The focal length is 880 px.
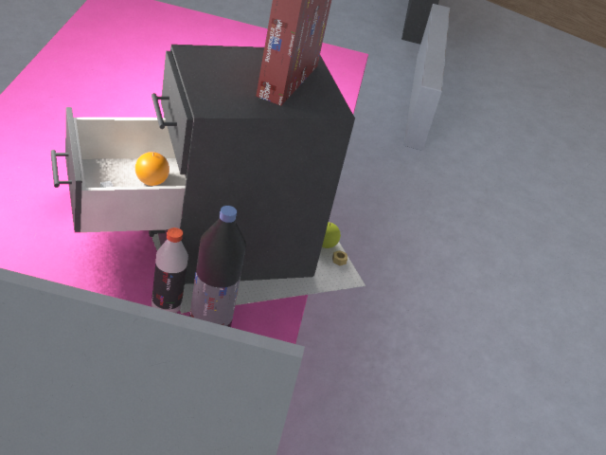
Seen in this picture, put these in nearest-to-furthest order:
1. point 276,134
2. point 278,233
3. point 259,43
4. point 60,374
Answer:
point 60,374
point 276,134
point 278,233
point 259,43

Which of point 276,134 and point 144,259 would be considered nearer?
point 276,134

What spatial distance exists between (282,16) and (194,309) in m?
0.597

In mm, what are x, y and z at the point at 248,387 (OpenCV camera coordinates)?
(-70, 205, 1129)

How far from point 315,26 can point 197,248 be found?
0.519 metres

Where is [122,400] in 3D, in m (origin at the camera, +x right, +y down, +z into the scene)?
(-0.244, 0.234, 1.189)

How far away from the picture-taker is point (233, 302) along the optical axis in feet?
5.748

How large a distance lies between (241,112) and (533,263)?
1.910 m

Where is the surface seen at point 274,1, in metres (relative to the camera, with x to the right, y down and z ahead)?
(-0.053, -0.413, 1.606)

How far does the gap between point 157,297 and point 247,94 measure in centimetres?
45.3

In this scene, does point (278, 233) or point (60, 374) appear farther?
point (278, 233)

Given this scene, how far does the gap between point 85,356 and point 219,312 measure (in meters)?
0.604

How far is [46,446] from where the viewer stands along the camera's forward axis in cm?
128.3

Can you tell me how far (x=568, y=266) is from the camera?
130.04 inches

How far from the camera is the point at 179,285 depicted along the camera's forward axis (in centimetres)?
178.9

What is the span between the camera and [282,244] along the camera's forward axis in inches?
75.10

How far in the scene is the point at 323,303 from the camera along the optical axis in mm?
2905

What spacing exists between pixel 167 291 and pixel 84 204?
9.52 inches

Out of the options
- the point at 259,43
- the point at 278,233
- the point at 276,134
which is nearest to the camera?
the point at 276,134

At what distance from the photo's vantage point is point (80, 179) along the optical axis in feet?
5.487

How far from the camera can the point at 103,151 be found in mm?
1936

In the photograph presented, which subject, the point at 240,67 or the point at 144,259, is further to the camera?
the point at 144,259

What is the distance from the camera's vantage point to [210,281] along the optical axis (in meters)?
1.688
